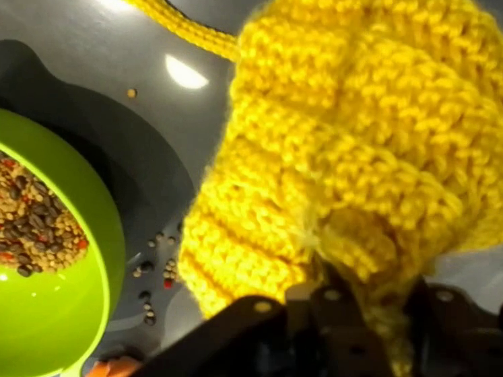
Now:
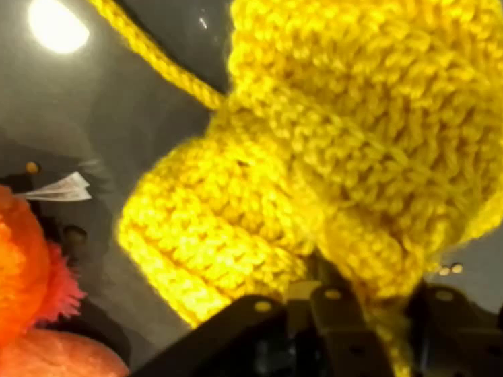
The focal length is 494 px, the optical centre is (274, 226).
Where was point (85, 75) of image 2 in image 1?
hidden
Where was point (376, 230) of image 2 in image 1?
moved
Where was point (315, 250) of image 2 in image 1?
moved
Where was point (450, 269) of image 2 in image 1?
out of view
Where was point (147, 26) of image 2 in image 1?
hidden
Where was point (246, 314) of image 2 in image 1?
on the gripper
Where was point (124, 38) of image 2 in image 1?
hidden
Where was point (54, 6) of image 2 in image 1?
hidden
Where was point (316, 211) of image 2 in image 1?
moved
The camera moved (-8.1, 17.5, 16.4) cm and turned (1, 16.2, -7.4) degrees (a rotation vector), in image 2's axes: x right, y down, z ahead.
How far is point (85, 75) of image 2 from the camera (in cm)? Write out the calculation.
Same point in image 1: hidden, so can't triangulate
Depth ≈ 22.1 cm
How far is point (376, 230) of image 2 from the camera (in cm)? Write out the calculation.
Same point in image 1: it moved, so can't triangulate
Depth ≈ 13.1 cm
